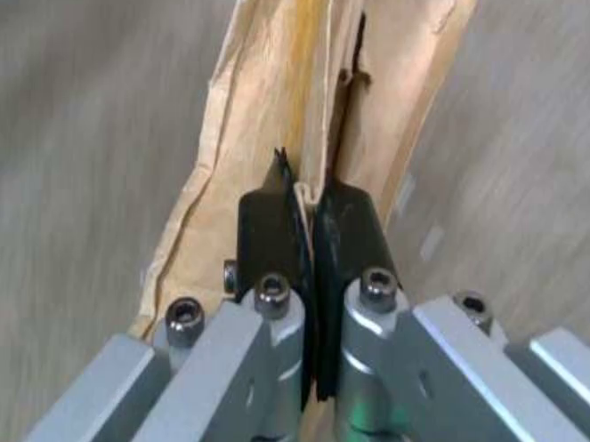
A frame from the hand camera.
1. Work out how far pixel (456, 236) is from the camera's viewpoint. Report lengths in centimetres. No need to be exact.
26 cm
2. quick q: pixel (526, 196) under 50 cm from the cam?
yes
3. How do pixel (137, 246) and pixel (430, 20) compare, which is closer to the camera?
pixel (430, 20)
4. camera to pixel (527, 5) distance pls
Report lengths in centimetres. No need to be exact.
32 cm
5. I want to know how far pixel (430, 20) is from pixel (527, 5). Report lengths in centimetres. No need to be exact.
23 cm
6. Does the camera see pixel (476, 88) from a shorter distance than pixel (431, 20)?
no
